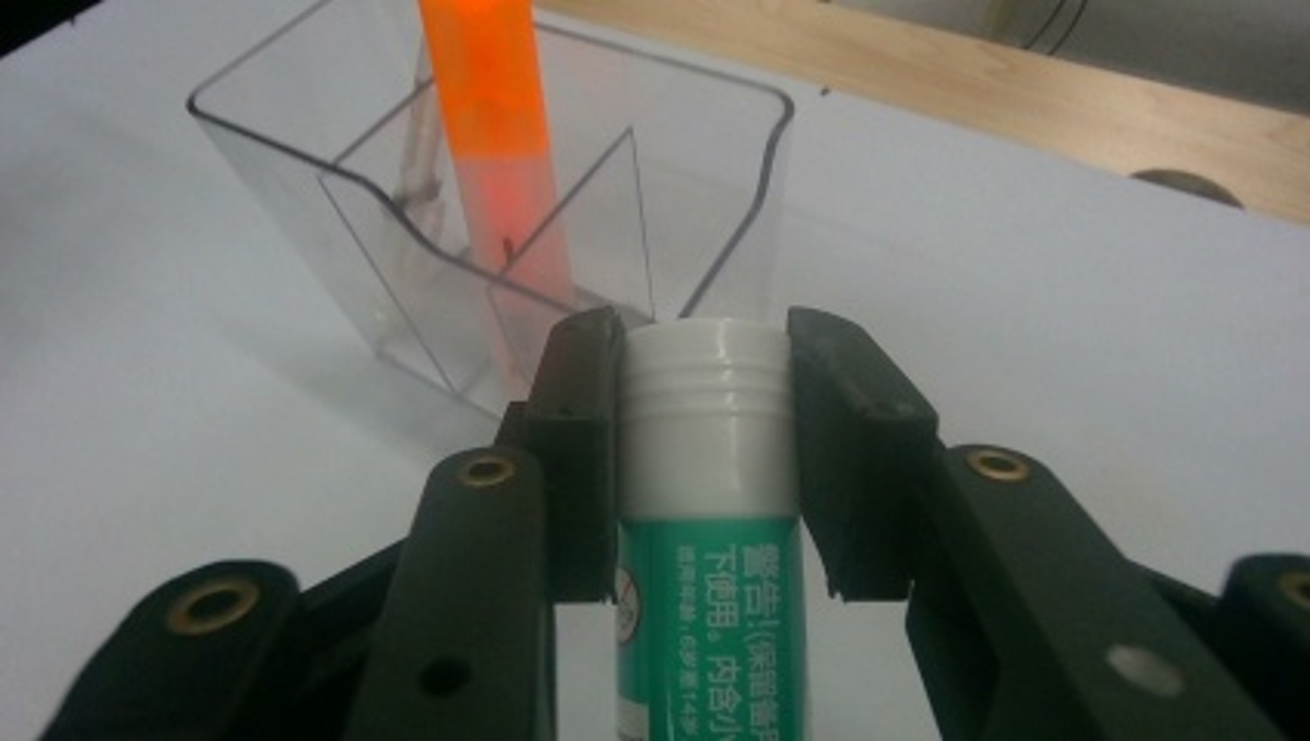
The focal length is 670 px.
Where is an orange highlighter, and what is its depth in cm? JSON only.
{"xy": [480, 32], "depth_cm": 14.7}
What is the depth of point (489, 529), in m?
0.063
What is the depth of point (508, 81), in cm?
15.4
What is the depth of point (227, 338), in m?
0.245
